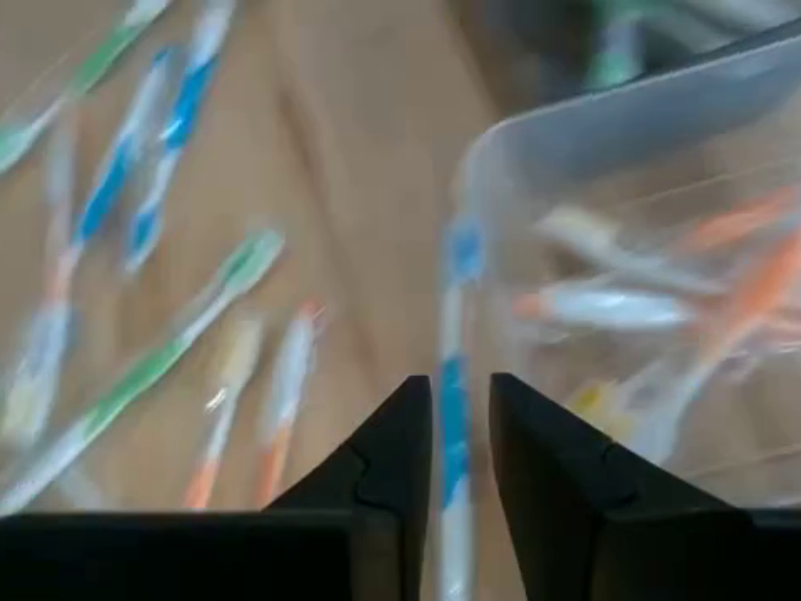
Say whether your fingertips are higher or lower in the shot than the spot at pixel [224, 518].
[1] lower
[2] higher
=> [2]
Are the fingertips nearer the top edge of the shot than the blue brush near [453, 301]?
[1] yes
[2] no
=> [2]
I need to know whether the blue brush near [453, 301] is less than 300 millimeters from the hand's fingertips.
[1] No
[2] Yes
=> [2]
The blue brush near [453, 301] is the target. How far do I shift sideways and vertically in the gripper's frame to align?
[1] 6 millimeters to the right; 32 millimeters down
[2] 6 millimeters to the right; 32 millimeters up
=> [1]
